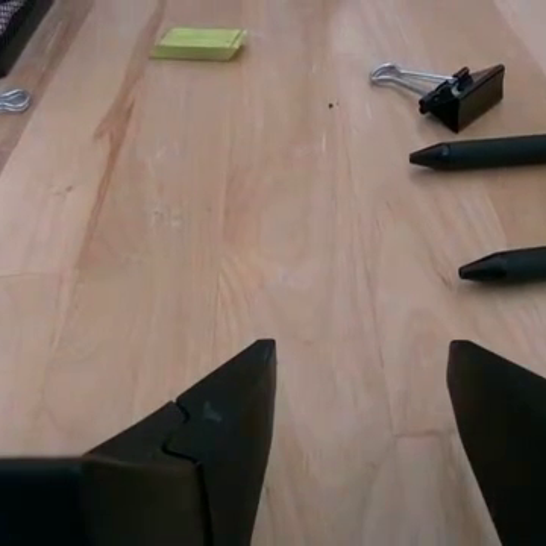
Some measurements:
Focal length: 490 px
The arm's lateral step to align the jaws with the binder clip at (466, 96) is 48 mm to the right.
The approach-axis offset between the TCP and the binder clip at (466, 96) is 106 mm.
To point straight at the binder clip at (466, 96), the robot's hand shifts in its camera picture up.
